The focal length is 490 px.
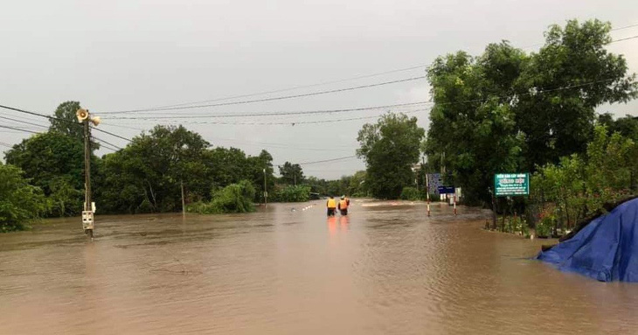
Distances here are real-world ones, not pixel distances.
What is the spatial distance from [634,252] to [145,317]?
864 cm

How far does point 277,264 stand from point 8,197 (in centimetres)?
2388

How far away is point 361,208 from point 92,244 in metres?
28.5

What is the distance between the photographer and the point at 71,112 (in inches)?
2680

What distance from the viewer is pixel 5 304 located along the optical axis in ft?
29.0

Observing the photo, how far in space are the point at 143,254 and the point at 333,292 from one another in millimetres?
8782

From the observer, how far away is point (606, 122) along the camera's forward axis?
2680 centimetres

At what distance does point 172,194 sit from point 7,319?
4924cm

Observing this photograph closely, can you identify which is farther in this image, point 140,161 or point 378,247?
point 140,161

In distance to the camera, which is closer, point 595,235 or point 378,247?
point 595,235

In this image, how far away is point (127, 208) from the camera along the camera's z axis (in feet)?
185

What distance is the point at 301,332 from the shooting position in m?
6.58

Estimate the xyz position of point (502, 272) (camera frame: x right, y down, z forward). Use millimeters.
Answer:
(3959, 2257, 10492)

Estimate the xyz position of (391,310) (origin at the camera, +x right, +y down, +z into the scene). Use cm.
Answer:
(113, 222, 757)

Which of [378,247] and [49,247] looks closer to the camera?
[378,247]

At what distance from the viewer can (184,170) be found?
170 ft

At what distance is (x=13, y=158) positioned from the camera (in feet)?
176

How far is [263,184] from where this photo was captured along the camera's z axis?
76.6 metres

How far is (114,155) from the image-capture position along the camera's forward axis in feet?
178

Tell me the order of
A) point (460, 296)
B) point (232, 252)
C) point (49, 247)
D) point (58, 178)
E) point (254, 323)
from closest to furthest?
point (254, 323) < point (460, 296) < point (232, 252) < point (49, 247) < point (58, 178)

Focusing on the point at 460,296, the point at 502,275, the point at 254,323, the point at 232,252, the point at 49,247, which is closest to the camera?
the point at 254,323

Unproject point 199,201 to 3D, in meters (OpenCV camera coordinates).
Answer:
(-12.54, 3.58, 51.25)

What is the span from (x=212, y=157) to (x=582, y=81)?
39.4 metres
